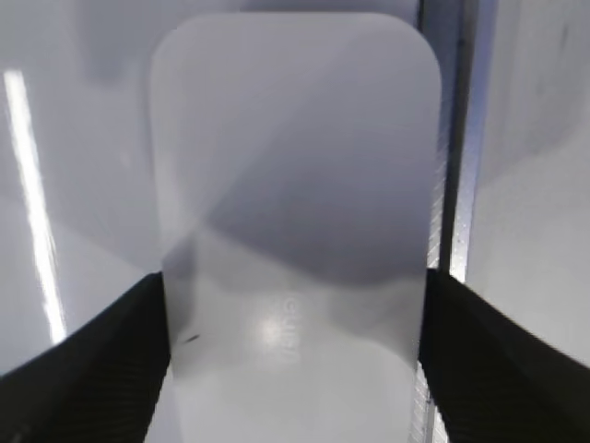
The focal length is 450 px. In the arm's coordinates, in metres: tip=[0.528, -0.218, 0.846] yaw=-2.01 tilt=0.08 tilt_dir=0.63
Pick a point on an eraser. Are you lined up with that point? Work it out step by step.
Eraser: at (295, 204)
Going straight down, the gripper lands at: (292, 299)
Offset right in the picture ≈ 0.001 m
Offset up in the picture ≈ 0.033 m
Picture right, in the arm's axes = (cos(yaw), sin(yaw)) = (cos(-2.01), sin(-2.01)) = (-0.425, -0.905)
Picture up, in the arm's axes = (-sin(yaw), cos(yaw)) = (0.905, -0.425)
Move = offset right × picture right + offset up × picture up = 0.001 × (-0.425, -0.905) + 0.033 × (0.905, -0.425) = (0.029, -0.015) m
New position = tip + move = (0.528, -0.218) + (0.029, -0.015) = (0.557, -0.233) m
Length of the move = √(0.029² + (-0.015)²) = 0.033 m
Lined up (within 0.02 m)? 0.033 ≥ 0.02, so no
